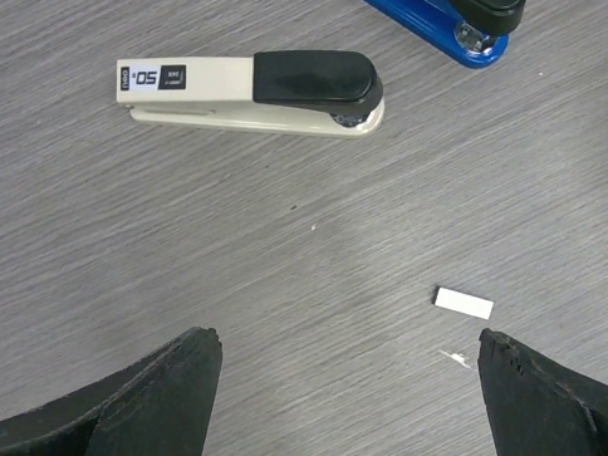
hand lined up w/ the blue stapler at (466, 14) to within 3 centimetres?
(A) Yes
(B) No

(B)

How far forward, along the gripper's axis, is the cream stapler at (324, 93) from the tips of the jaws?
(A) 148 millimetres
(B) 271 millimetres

(A)

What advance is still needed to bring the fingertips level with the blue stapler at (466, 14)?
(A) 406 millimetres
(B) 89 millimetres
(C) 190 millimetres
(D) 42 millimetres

(C)

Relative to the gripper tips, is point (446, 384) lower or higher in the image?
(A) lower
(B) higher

(A)

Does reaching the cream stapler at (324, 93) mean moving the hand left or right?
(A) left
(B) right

(A)

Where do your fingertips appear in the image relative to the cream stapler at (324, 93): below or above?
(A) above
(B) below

(B)

